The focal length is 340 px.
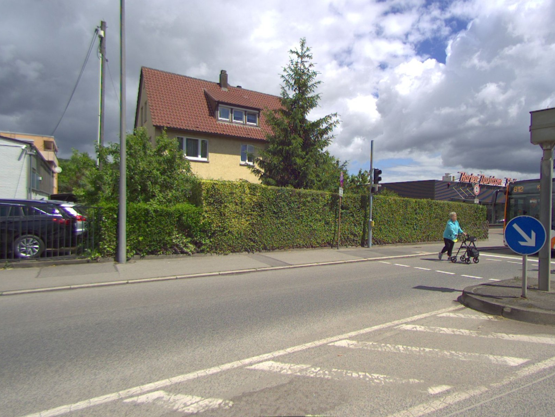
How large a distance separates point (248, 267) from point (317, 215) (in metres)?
4.62

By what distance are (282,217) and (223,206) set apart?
2.19 metres

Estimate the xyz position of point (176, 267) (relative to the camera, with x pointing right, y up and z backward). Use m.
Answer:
(-2.46, -1.37, -8.50)

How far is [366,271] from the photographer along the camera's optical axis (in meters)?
8.53

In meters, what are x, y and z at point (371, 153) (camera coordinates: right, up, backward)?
(3.84, 2.15, -13.74)

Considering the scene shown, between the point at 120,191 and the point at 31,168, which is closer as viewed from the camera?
the point at 120,191

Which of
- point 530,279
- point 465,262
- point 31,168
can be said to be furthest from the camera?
point 31,168

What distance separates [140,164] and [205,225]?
2.49m

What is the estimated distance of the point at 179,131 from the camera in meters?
22.9

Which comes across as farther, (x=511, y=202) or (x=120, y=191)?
(x=511, y=202)

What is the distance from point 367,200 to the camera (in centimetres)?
1390

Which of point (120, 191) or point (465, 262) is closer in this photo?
point (120, 191)

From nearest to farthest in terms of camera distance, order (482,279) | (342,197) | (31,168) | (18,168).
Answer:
1. (482,279)
2. (342,197)
3. (18,168)
4. (31,168)

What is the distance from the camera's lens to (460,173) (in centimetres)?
3134

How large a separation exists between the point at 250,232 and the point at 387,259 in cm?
449

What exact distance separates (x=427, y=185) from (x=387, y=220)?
58.9 feet

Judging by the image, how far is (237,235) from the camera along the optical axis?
11.0 m

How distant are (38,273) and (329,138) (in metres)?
12.0

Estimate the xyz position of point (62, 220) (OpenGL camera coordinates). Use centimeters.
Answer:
(-572, -30, -950)

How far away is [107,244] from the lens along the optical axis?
9207mm

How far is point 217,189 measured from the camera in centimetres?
1053

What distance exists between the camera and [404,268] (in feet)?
29.6

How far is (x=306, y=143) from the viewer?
17183 millimetres
